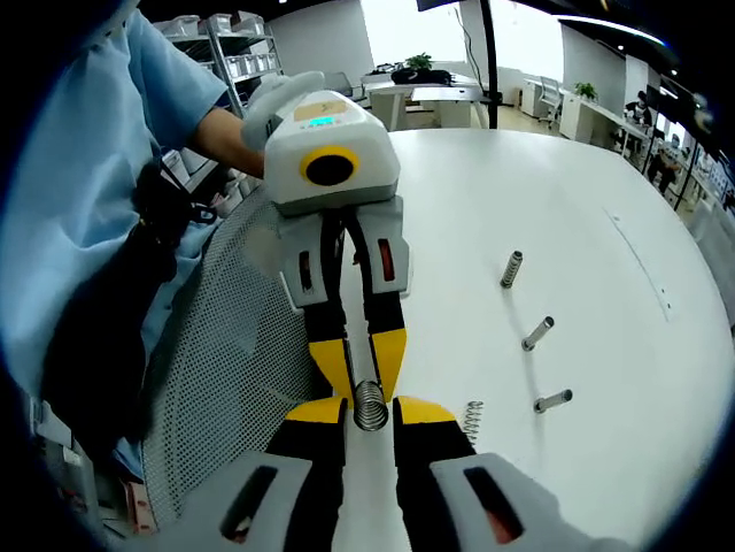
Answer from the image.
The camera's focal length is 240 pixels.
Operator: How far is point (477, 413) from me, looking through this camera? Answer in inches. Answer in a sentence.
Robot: The image puts point (477, 413) at a depth of 7.9 inches.
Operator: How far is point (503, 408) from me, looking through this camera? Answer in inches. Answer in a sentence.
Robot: The image puts point (503, 408) at a depth of 7.7 inches.
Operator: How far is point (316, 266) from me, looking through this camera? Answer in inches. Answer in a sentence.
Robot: The image puts point (316, 266) at a depth of 5.6 inches.
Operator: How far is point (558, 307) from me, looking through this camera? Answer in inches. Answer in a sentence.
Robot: The image puts point (558, 307) at a depth of 9.7 inches.
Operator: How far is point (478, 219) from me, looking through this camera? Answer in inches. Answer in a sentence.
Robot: The image puts point (478, 219) at a depth of 14.2 inches.
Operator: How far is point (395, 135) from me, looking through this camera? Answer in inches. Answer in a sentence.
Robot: The image puts point (395, 135) at a depth of 25.2 inches.
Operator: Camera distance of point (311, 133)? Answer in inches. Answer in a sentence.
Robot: Point (311, 133) is at a depth of 3.4 inches.
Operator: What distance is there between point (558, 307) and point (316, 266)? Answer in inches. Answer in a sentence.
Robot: The actual distance between point (558, 307) and point (316, 266) is close to 11.7 inches.
